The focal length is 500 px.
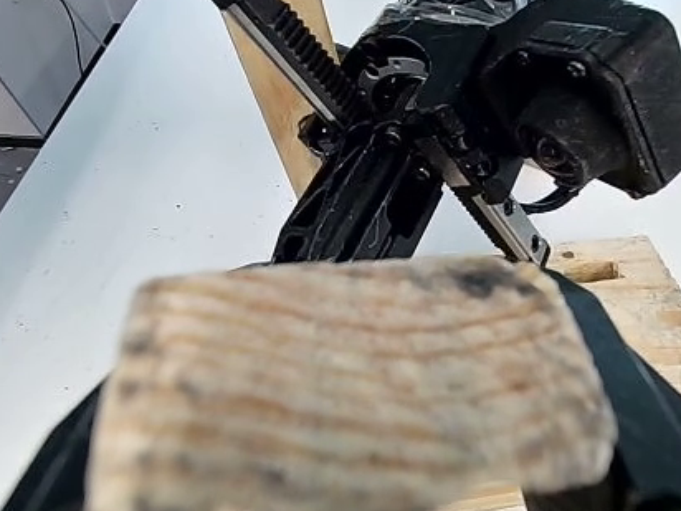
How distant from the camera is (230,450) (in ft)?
0.187

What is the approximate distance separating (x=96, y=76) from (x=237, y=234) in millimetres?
245

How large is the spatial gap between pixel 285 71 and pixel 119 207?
270mm

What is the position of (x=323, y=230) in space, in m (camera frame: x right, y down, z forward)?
(-0.004, -0.006, 0.130)

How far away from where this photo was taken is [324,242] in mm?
128

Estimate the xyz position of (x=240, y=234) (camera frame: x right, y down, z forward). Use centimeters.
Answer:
(-7.0, -1.5, 35.6)

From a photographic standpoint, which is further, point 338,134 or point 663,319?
point 663,319

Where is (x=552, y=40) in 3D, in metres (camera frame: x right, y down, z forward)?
(0.050, -0.050, 0.115)

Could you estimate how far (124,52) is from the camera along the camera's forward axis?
19.81 inches

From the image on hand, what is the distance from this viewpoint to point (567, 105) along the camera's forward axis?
0.116 m

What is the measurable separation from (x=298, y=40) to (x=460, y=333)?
10.8 centimetres

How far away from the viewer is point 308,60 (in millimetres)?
142

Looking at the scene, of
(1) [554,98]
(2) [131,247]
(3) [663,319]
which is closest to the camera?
(1) [554,98]

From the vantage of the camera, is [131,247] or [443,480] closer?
[443,480]

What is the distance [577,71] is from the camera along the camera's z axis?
0.364 ft

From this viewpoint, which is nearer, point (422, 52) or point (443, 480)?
point (443, 480)

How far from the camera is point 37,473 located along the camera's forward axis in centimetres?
6.3

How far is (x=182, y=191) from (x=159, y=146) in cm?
5.8

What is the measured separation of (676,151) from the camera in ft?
0.383

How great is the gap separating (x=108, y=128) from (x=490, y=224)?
37.3cm

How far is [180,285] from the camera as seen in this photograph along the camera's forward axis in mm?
69

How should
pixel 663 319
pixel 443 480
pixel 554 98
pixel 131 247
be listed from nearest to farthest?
pixel 443 480, pixel 554 98, pixel 663 319, pixel 131 247

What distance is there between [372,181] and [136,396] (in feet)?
0.285
